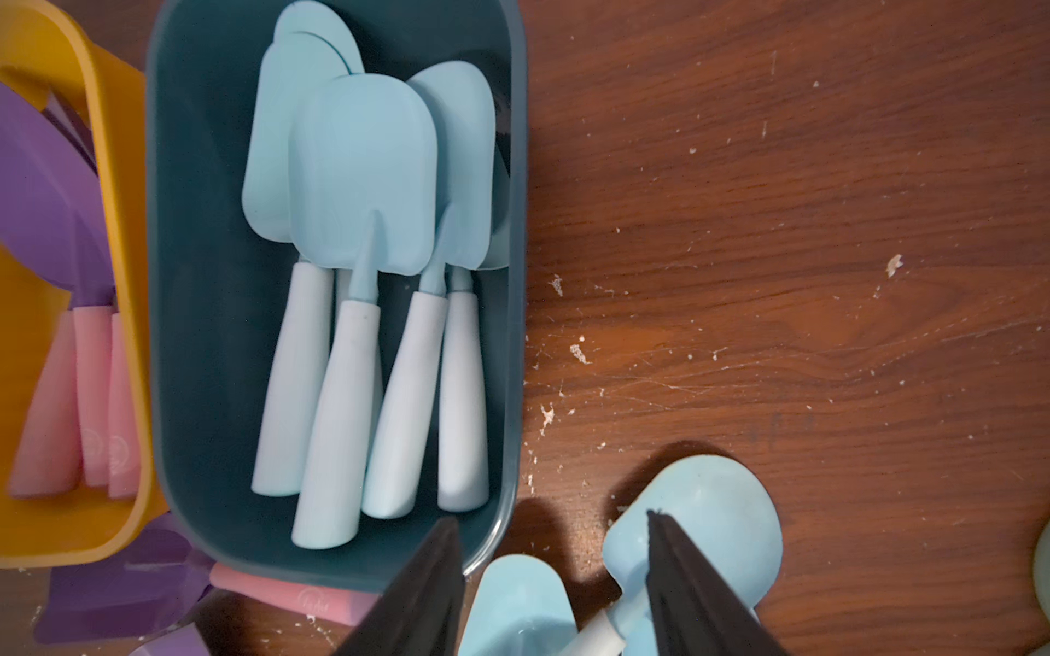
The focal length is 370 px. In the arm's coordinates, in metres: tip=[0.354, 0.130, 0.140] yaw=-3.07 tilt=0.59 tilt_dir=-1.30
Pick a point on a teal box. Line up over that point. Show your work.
Teal box: at (170, 285)
Spot straight below the gripper: (567, 451)
Error right in the image ~ -0.179 m
Error up in the image ~ 0.078 m
Image right, in the arm's axes = (cos(yaw), sin(yaw)) = (cos(-3.07), sin(-3.07)) = (-0.997, -0.072)
Image up, in the arm's axes = (-sin(yaw), cos(yaw)) = (0.072, -0.997)
Move = error right * image right + error up * image up = -0.179 * (-0.997, -0.072) + 0.078 * (0.072, -0.997) = (0.184, -0.065) m
New position = tip + move = (0.354, 0.130) + (0.184, -0.065) = (0.538, 0.065) m
Length of the move = sqrt(0.184**2 + (-0.065)**2) = 0.195 m
Already lined up (within 0.02 m)? 0.195 >= 0.02, so no
